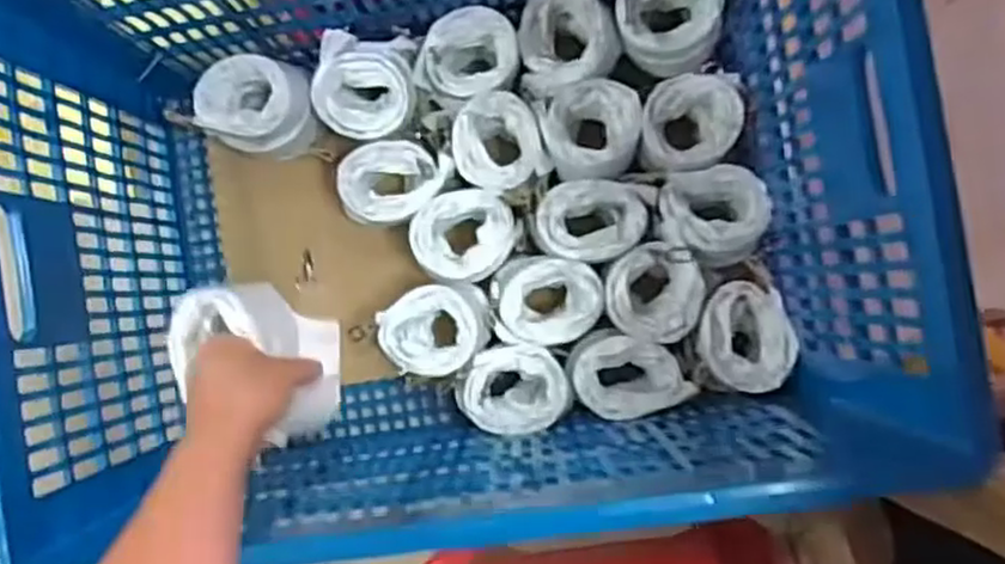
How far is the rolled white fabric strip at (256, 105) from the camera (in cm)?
87.5
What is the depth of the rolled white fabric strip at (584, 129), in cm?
86.1
